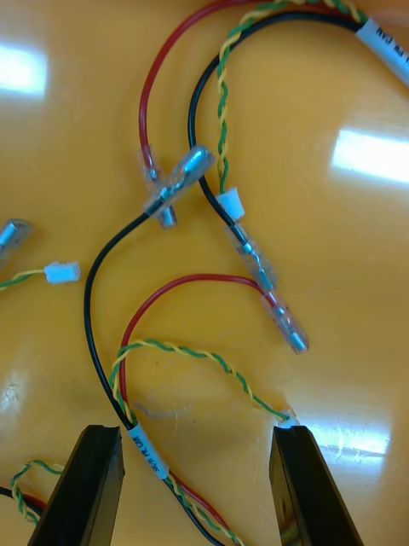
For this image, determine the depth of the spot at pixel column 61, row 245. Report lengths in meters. 0.098 meters
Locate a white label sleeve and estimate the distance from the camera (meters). column 141, row 444, 0.113 meters
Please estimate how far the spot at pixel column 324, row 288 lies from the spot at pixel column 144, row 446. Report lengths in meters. 0.079 meters
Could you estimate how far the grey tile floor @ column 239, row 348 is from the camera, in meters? I don't see the grey tile floor anywhere in the frame.
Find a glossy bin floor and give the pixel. column 342, row 256
